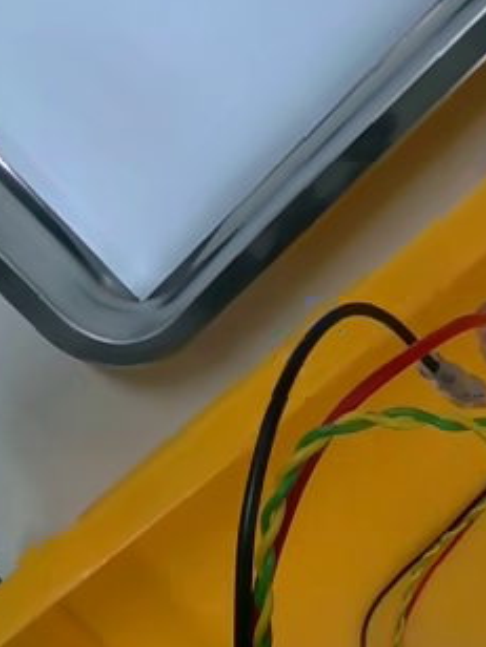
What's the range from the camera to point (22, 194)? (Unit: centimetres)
30.5

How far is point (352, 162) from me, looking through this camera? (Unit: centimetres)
26.0

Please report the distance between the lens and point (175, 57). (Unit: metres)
0.287

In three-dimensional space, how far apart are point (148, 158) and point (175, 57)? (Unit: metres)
0.037

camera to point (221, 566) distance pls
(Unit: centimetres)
33.5

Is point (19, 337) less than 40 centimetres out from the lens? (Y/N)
Y

